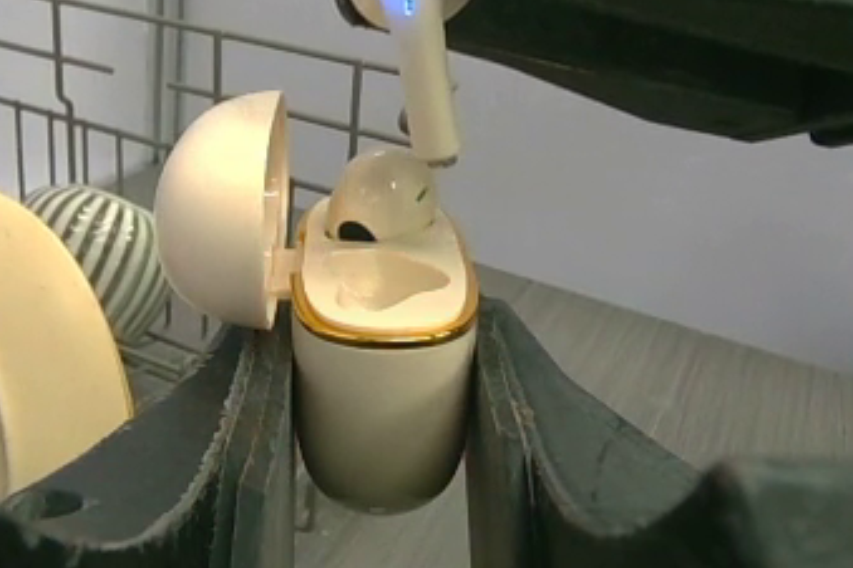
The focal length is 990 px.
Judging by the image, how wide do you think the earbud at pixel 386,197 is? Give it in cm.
1.4

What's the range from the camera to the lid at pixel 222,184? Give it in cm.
11.1

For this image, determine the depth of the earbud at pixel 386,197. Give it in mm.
127

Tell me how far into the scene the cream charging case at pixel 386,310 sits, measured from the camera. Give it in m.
0.113

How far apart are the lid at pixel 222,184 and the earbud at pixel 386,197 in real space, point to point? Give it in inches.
1.0

